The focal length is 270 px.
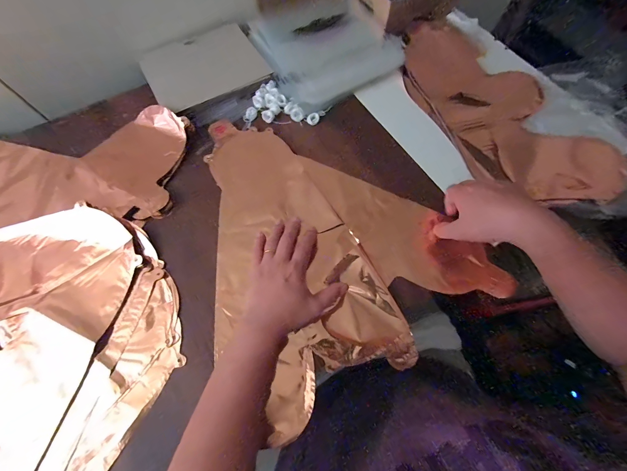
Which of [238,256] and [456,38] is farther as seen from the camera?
[456,38]

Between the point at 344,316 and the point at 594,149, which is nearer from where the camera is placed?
the point at 344,316

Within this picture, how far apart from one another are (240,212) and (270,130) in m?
0.154

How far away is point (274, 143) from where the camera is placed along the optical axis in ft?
1.464

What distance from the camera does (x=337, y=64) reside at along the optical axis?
0.518m

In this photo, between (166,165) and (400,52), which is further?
(400,52)

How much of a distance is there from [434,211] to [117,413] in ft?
1.577

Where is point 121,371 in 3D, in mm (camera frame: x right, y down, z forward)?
(-225, 159, 320)

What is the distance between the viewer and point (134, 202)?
0.403 meters

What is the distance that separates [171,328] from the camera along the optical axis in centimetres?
34.2

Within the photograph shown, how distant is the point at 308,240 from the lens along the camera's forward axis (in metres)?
0.371

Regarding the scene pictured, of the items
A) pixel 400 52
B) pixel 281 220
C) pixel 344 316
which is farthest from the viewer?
pixel 400 52

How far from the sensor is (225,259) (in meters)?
0.376

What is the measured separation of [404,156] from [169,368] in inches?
17.59

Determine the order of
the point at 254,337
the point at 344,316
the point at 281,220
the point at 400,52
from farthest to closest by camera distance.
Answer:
the point at 400,52
the point at 281,220
the point at 344,316
the point at 254,337

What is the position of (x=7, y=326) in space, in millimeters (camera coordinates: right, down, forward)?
(-380, 113, 340)

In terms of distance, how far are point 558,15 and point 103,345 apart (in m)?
0.873

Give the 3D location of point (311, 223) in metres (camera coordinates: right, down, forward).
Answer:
(-0.003, -0.018, 0.401)

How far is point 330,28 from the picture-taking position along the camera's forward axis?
1.691ft

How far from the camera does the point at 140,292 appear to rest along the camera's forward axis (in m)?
0.358

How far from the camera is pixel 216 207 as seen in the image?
0.410 meters

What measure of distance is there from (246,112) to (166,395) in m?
0.426

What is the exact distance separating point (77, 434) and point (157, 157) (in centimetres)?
36.6
